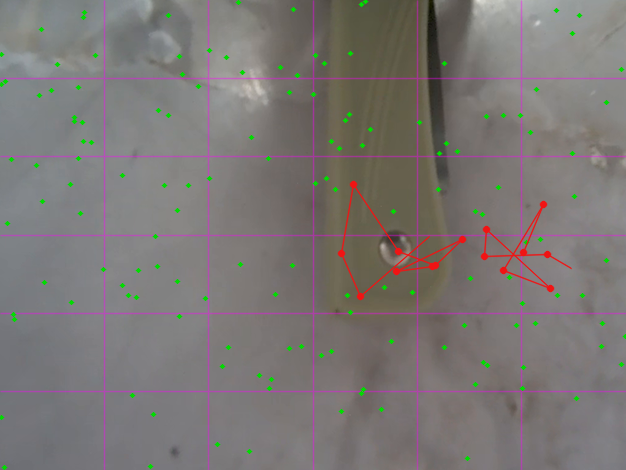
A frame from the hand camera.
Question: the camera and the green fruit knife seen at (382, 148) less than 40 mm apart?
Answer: No

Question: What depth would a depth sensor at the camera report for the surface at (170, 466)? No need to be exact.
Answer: About 78 mm

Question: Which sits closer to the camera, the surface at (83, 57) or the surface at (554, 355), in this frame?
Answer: The surface at (554, 355)

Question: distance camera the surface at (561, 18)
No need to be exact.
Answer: About 82 mm

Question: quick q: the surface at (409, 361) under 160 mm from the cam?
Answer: Yes

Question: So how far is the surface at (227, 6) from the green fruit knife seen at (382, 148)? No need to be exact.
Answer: About 50 mm

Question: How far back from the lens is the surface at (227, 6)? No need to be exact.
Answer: About 95 mm

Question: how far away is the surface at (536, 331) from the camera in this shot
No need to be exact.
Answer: About 72 mm

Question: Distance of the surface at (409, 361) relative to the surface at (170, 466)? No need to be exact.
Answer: About 43 mm

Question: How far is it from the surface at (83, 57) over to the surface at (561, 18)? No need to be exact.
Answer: About 106 mm

